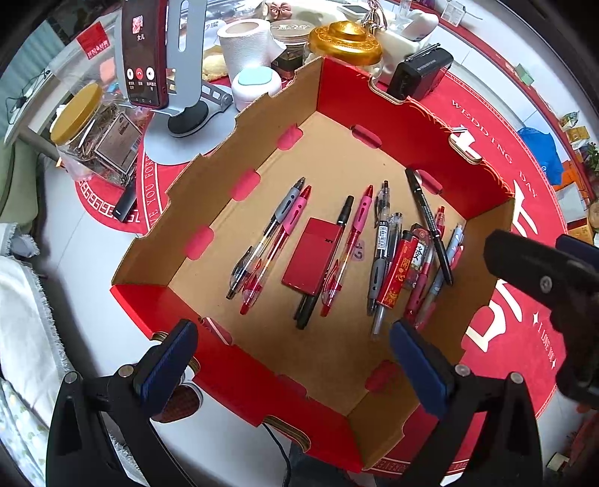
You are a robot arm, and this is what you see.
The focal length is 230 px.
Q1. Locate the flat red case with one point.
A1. (x=313, y=259)

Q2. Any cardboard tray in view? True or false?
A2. true

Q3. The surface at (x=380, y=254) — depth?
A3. 21.3 centimeters

